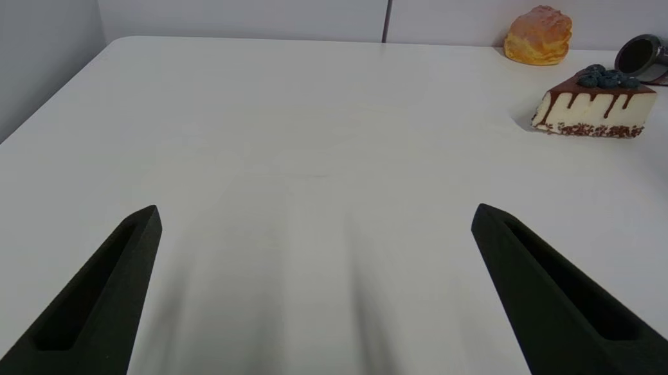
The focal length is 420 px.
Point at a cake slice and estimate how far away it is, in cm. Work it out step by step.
Location: (597, 104)
Opposite edges: (543, 97), (652, 104)
Apparent size = sqrt((652 - 543)^2 + (104 - 97)^2) = 109 px
Physical size ≈ 9.1 cm
Depth = focal length * physical size / apparent size = 420 * 9.1 / 109 = 35.1 cm
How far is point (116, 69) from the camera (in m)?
0.49
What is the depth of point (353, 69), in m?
0.50
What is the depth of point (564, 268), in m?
0.09
